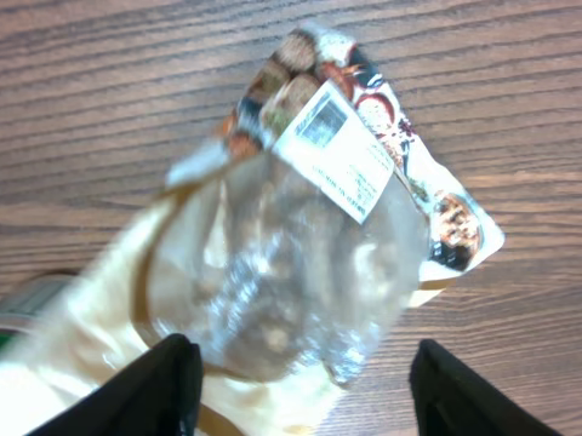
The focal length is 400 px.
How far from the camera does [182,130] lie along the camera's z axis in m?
0.20

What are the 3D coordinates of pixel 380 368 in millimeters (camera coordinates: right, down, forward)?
(55, 92, 238)

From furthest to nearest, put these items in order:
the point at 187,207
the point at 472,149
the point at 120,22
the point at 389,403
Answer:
the point at 389,403, the point at 472,149, the point at 120,22, the point at 187,207

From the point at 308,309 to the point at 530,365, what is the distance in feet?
0.57

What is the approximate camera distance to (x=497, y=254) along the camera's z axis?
225 millimetres

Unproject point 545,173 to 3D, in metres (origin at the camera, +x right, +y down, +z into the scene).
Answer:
(0.142, -0.025, 0.215)

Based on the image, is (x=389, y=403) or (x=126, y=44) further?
(x=389, y=403)

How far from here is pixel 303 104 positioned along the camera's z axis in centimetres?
16.1

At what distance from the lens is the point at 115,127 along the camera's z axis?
19.5 centimetres

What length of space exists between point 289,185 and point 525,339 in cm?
19.1

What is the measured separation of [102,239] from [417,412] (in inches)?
6.97

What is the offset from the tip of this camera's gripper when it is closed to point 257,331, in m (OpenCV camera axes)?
(-0.016, 0.013, 0.070)

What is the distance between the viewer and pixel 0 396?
134 millimetres

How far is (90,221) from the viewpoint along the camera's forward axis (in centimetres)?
20.6

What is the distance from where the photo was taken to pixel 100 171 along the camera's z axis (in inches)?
7.87

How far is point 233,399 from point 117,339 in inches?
2.16

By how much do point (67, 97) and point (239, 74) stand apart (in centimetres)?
8.3

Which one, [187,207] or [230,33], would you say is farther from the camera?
[230,33]

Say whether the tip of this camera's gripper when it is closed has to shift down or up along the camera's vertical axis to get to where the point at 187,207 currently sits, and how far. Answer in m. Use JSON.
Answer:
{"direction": "up", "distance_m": 0.038}

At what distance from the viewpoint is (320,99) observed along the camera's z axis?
0.16m

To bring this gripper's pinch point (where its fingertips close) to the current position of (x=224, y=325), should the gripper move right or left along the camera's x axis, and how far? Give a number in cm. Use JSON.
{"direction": "left", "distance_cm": 2.9}

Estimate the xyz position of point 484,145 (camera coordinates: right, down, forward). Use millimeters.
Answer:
(104, -39, 209)

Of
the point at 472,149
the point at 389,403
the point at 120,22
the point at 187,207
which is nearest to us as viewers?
the point at 187,207

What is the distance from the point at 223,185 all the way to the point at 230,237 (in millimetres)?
21

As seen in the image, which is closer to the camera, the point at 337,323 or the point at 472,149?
the point at 337,323

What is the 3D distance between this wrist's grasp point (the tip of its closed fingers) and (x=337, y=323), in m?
0.08

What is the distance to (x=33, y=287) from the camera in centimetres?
19.7
